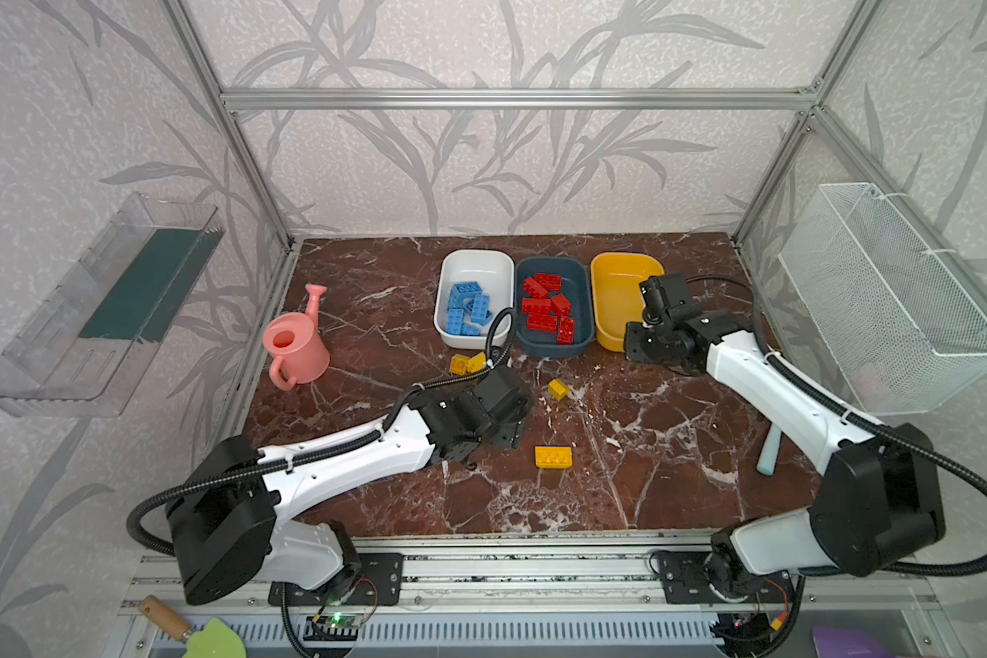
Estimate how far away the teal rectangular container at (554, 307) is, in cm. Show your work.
Edges: (554, 257), (554, 357)
Real size ≈ 22.9 cm
Size in pixels = 357 − 257 = 100 px
Focal length ≈ 480 px
Depth = focal length × real size ÷ size in pixels = 480 × 22.9 ÷ 100 = 109.9 cm
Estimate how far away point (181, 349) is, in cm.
87.7
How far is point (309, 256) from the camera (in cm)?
119.9
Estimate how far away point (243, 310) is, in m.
1.085
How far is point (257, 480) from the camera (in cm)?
43.4
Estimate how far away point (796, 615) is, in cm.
71.2
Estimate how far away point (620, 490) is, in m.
0.841
